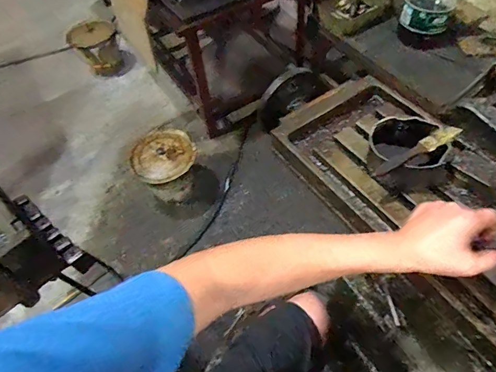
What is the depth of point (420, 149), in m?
0.532
